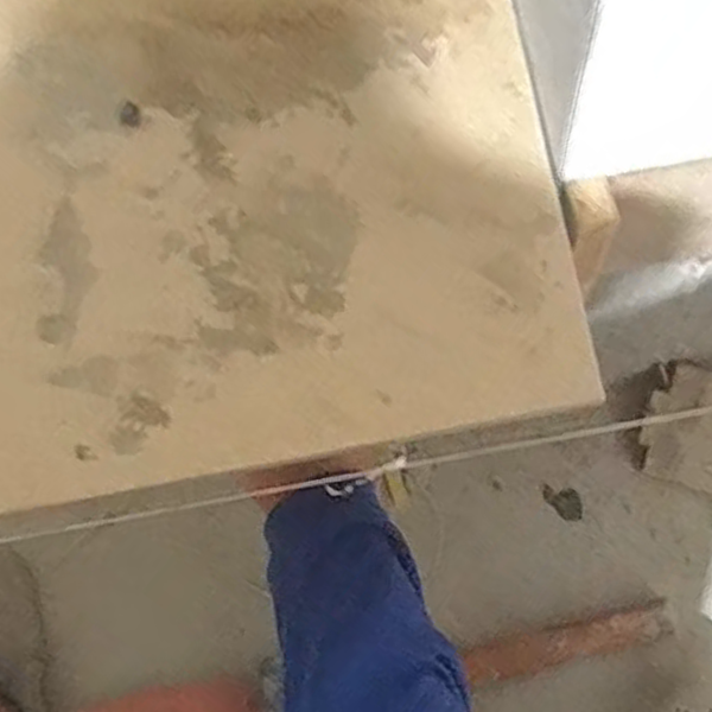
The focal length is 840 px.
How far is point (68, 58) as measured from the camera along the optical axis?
0.419 metres

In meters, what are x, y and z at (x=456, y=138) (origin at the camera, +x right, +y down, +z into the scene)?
(0.045, -0.093, 0.384)

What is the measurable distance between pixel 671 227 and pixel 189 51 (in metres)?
0.242

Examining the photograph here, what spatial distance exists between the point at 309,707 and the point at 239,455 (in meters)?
0.112

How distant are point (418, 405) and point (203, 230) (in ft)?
0.401

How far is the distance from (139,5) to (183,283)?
0.136 meters

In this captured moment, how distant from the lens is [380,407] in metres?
0.351

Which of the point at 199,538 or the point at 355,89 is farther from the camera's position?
the point at 199,538

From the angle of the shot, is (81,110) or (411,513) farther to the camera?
(411,513)

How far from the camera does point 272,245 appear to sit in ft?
1.250

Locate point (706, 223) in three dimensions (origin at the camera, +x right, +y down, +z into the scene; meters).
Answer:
(0.178, -0.066, 0.425)

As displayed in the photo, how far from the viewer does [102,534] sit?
727 millimetres

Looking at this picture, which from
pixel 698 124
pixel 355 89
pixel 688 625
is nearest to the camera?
pixel 698 124

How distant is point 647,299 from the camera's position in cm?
57.4

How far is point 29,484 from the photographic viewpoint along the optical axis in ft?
1.189

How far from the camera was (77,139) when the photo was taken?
406 millimetres

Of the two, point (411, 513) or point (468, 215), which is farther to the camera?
point (411, 513)

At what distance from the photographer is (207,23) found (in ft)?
1.358

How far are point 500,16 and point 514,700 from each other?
0.512m

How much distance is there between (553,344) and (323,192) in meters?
0.120

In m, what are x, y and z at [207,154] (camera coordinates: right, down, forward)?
(-0.064, -0.086, 0.397)

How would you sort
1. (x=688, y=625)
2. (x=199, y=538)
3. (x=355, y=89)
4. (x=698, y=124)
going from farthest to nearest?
(x=199, y=538) → (x=688, y=625) → (x=355, y=89) → (x=698, y=124)

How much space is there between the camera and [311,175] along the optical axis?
38.8 centimetres
